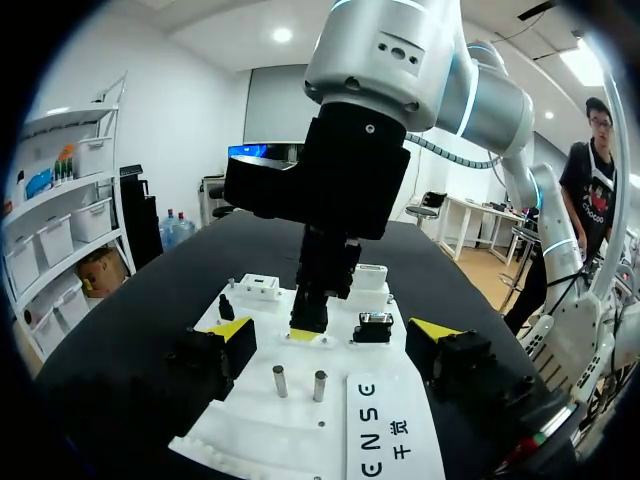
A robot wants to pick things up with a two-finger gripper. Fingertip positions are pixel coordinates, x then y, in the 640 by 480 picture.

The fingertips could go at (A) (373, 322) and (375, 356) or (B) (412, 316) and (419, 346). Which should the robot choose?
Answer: A

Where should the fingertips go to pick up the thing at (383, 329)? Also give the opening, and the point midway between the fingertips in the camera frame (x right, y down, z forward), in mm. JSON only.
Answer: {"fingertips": [[338, 329], [403, 344]], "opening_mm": 73, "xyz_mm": [44, 99, 205]}

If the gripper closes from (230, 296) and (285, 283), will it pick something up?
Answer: Yes

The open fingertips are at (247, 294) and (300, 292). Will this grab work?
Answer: No

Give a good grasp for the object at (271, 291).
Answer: [[235, 288], [286, 293]]

